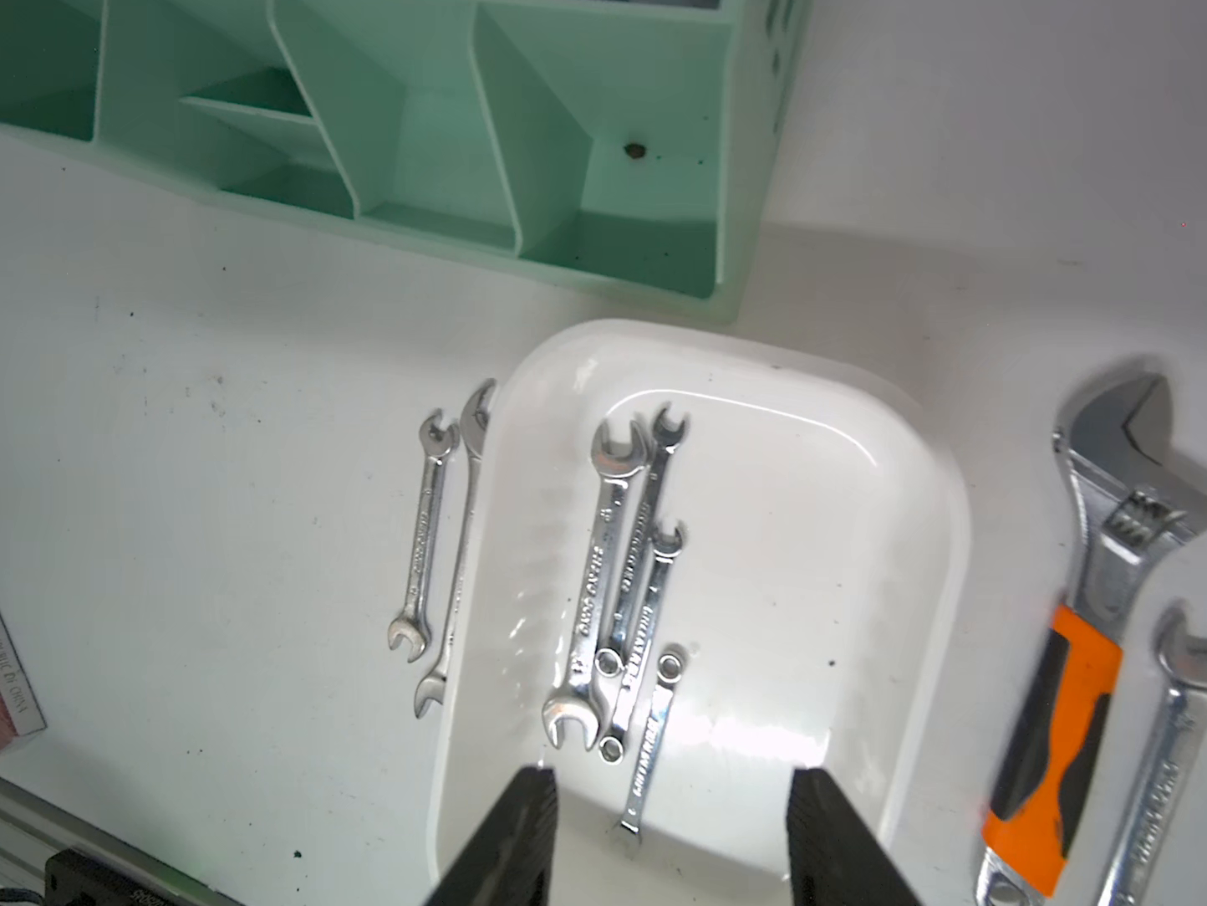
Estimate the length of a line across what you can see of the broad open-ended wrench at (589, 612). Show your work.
True span ~ 12.5 cm
Endpoints: (571, 720), (617, 448)
Apparent span = sqrt((617 - 571)**2 + (720 - 448)**2) = 276 px
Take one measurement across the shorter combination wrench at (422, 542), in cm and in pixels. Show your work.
True span ~ 10.7 cm
Endpoints: (407, 643), (440, 430)
Apparent span = sqrt((440 - 407)**2 + (643 - 430)**2) = 216 px
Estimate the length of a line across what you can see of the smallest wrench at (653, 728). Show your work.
True span ~ 9.0 cm
Endpoints: (626, 829), (676, 646)
Apparent span = sqrt((676 - 626)**2 + (829 - 646)**2) = 190 px
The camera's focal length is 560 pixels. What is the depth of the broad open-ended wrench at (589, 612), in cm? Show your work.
Depth = focal length * true span / apparent span = 560 * 12.5 / 276 = 25.4 cm
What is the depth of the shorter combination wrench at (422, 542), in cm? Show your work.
Depth = focal length * true span / apparent span = 560 * 10.7 / 216 = 27.7 cm
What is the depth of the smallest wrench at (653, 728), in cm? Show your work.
Depth = focal length * true span / apparent span = 560 * 9.0 / 190 = 26.5 cm
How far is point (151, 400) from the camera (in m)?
0.33
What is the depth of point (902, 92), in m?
0.22
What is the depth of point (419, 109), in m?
0.25
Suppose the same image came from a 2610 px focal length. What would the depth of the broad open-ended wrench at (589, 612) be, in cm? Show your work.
Depth = focal length * true span / apparent span = 2610 * 12.5 / 276 = 118.2 cm
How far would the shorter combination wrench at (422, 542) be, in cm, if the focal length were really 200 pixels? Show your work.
Depth = focal length * true span / apparent span = 200 * 10.7 / 216 = 9.9 cm
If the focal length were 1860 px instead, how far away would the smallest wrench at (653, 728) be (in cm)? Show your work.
Depth = focal length * true span / apparent span = 1860 * 9.0 / 190 = 88.1 cm
